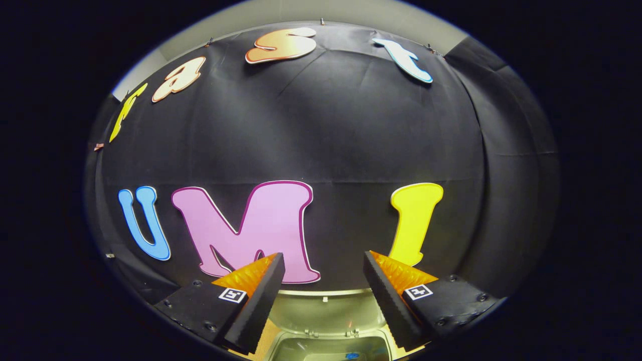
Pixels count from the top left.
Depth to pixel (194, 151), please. Around 26.8 cm
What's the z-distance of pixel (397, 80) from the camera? Around 29.2 cm
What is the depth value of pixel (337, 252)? Around 32.6 cm
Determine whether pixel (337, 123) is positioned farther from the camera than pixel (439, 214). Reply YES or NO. NO
